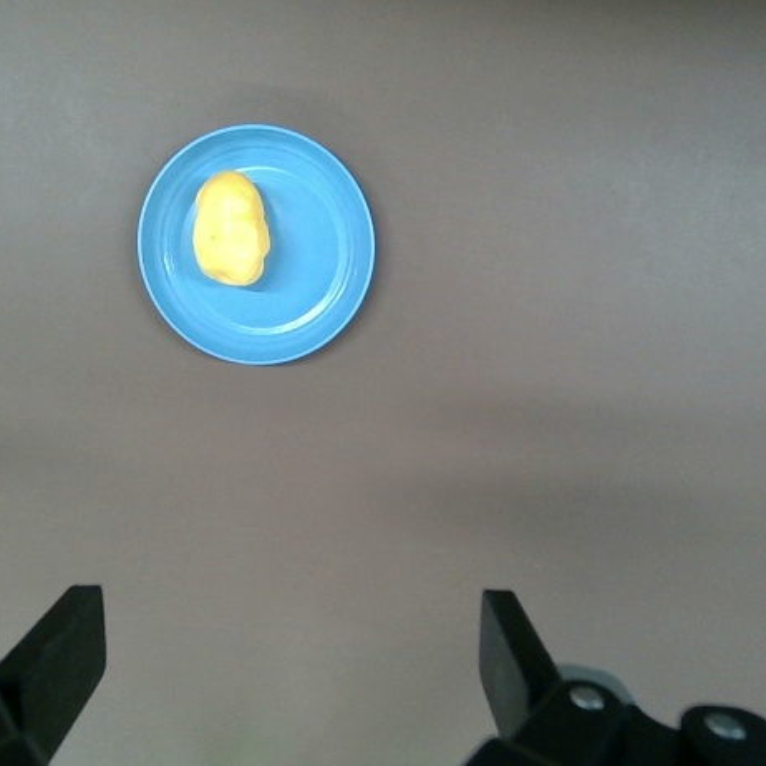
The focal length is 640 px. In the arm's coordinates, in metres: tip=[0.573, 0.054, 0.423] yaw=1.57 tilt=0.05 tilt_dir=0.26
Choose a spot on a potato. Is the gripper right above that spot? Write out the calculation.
Potato: pixel (229, 229)
Spot straight below the gripper: (317, 358)
Gap right in the image ≈ -0.067 m
Gap up in the image ≈ 0.113 m
Image right, in the arm's axes = (cos(yaw), sin(yaw)) = (cos(1.57), sin(1.57)) = (0.001, 1.000)
Image up, in the arm's axes = (-sin(yaw), cos(yaw)) = (-1.000, 0.001)
Move = gap right * image right + gap up * image up = -0.067 * (0.001, 1.000) + 0.113 * (-1.000, 0.001) = (-0.113, -0.067) m
Goal = tip + move = (0.573, 0.054) + (-0.113, -0.067) = (0.460, -0.013) m
Length of the move = sqrt((-0.113)^2 + (-0.067)^2) = 0.131 m
Lined up (within 0.02 m)? 0.131 >= 0.02, so no
